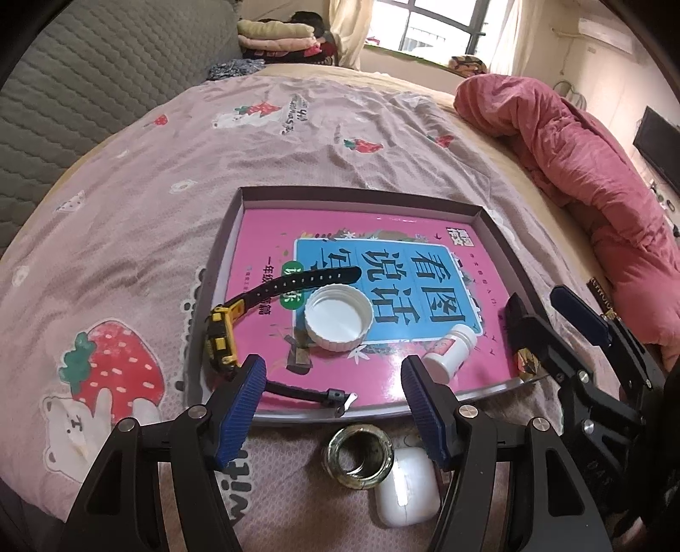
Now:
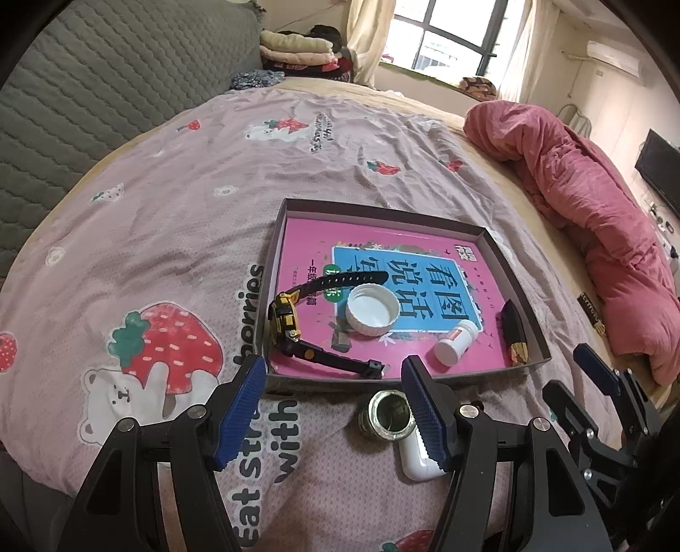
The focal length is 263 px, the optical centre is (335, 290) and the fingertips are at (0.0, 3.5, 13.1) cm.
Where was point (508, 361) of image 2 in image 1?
[514, 371]
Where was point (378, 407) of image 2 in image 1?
[340, 449]
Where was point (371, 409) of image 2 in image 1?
[330, 452]
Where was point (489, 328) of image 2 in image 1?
[491, 329]
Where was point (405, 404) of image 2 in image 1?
[380, 439]
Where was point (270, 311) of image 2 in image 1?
[205, 330]
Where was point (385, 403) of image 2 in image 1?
[351, 442]
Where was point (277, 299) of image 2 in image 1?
[211, 316]
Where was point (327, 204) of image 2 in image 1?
[291, 189]
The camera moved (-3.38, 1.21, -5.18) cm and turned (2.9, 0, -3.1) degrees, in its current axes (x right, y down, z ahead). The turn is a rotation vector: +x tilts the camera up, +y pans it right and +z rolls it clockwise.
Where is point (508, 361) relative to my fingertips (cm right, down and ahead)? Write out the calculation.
Same point in image 1: (514, 371)
Lens distortion: large, but it mostly cancels out here
Without the rotation = (514, 371) rotated by (-2.9, 0, 3.1) degrees = (512, 396)
Disparity in y = 396 − 361 = 35 px
Pixels from centre = 396 − 290 = 106 px
Depth = (focal length × move down − pixels from centre × move ahead) / disparity = (263 × 1.21 − 106 × (-5.18)) / 35 = (318.23 − (-549.08)) / 35 = 867.31 / 35 = 24.8 cm
Right of the camera ≈ 20.0 cm
Down from the camera ≈ 8.2 cm
From the fingertips = (right, down, depth) − fingertips = (20.0, 8.2, 24.8) − (0.0, 3.5, 13.1) = (20.0, 4.7, 11.7) cm
Between the fingers? no
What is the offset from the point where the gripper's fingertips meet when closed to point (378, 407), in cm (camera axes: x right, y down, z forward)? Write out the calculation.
Same point in image 1: (340, 449)
Lens distortion: too large to triangulate
Estimated depth ≈ 18.0 cm
Right of the camera ≈ 3.2 cm
Down from the camera ≈ 8.7 cm
From the fingertips = (right, down, depth) − fingertips = (3.2, 8.7, 18.0) − (0.0, 3.5, 13.1) = (3.2, 5.2, 4.9) cm
Between the fingers? no
